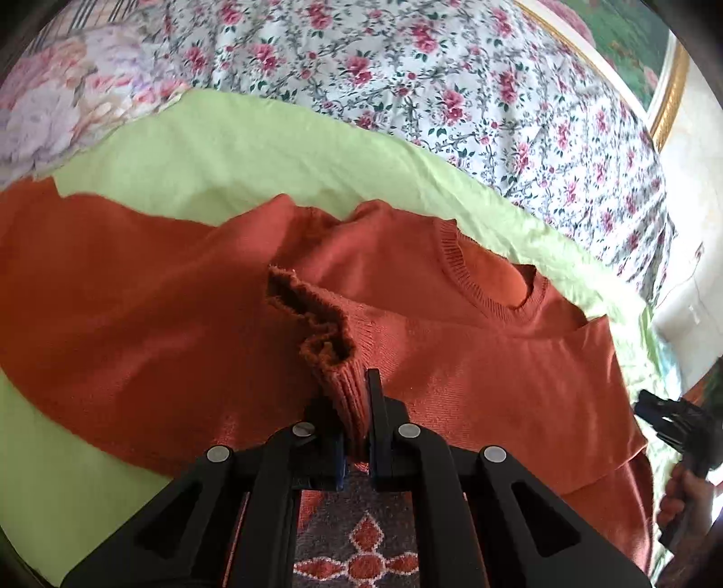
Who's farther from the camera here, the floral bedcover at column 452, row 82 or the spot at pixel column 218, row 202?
floral bedcover at column 452, row 82

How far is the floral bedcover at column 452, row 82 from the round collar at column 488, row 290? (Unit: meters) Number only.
0.316

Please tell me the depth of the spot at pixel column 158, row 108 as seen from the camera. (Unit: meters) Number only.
0.263

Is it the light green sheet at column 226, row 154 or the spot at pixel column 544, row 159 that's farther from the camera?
spot at pixel column 544, row 159

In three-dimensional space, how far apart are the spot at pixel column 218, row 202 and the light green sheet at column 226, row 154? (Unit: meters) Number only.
0.086

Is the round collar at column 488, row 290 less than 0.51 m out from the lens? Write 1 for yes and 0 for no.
1

